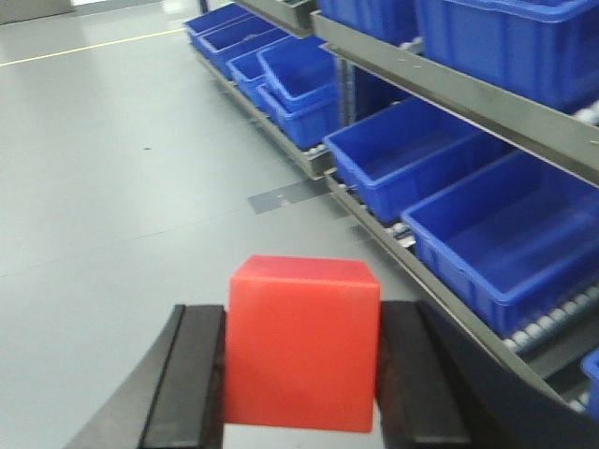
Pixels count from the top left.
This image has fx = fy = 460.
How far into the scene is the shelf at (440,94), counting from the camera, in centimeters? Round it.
about 91 cm
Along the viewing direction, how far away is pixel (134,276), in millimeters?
about 1579 mm
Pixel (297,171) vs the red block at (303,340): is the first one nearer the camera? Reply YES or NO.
NO
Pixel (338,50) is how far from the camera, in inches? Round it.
about 49 in
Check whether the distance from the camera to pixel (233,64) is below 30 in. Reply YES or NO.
NO
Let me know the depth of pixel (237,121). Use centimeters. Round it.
about 247 cm
